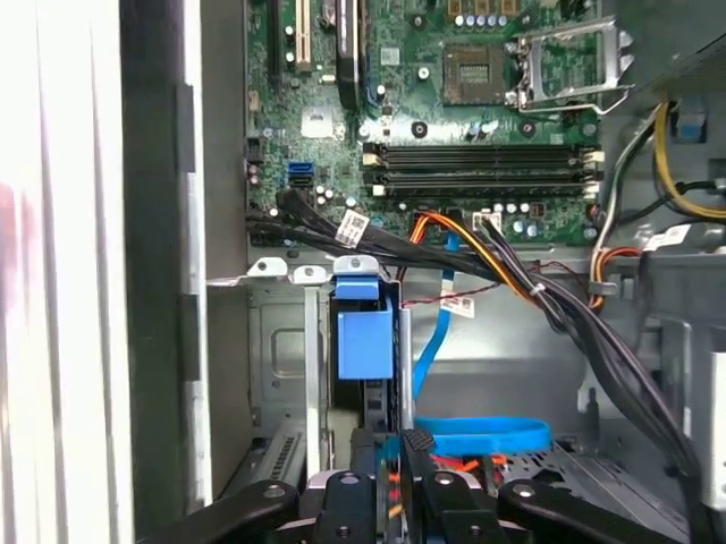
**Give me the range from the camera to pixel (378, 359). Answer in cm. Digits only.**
17.5

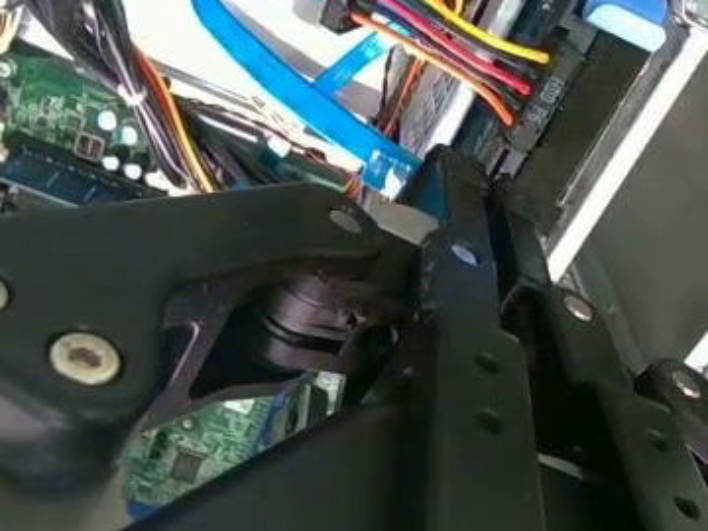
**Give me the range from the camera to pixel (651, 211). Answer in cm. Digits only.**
27.4

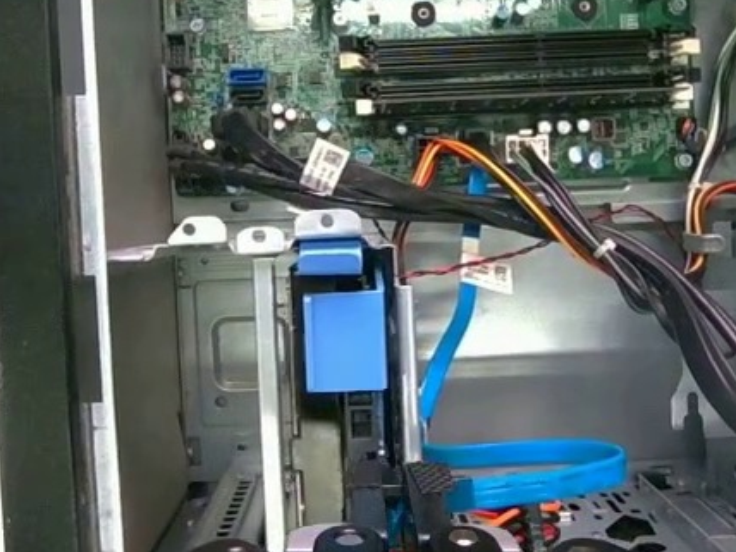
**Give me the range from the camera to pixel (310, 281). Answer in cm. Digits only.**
18.1

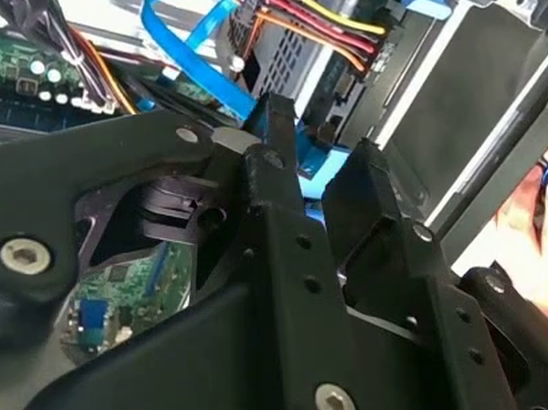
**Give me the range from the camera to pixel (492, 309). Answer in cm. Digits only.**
11.1

